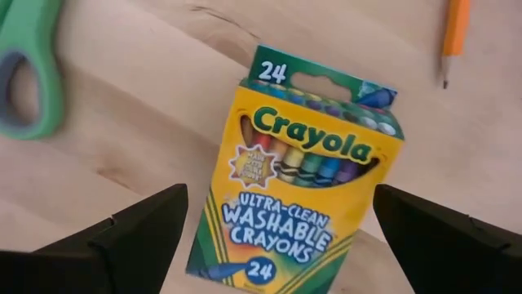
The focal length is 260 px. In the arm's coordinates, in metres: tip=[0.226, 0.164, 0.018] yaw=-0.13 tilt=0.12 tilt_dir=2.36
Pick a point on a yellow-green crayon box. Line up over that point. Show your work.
Yellow-green crayon box: at (311, 145)
Going straight down, the gripper lands at: (289, 192)
Offset right in the picture ≈ 0.007 m
Offset up in the picture ≈ 0.020 m
Picture right, in the arm's axes = (cos(yaw), sin(yaw)) = (cos(-0.13), sin(-0.13)) = (0.992, -0.130)
Picture up, in the arm's axes = (-sin(yaw), cos(yaw)) = (0.130, 0.992)
Move = offset right × picture right + offset up × picture up = 0.007 × (0.992, -0.130) + 0.020 × (0.130, 0.992) = (0.010, 0.019) m
New position = tip + move = (0.226, 0.164) + (0.010, 0.019) = (0.236, 0.183) m
Length of the move = √(0.010² + 0.019²) = 0.021 m
Lined up before the move (within 0.02 m)? 0.021 ≥ 0.02, so no
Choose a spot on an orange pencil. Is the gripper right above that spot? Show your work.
Orange pencil: at (453, 36)
Going straight down, the gripper lands at: (289, 192)
Offset right in the picture ≈ 0.067 m
Offset up in the picture ≈ 0.062 m
Picture right, in the arm's axes = (cos(yaw), sin(yaw)) = (cos(-0.13), sin(-0.13)) = (0.992, -0.130)
Picture up, in the arm's axes = (-sin(yaw), cos(yaw)) = (0.130, 0.992)
Move = offset right × picture right + offset up × picture up = 0.067 × (0.992, -0.130) + 0.062 × (0.130, 0.992) = (0.075, 0.053) m
New position = tip + move = (0.226, 0.164) + (0.075, 0.053) = (0.301, 0.217) m
Length of the move = √(0.075² + 0.053²) = 0.092 m
Lined up (within 0.02 m)? 0.092 ≥ 0.02, so no
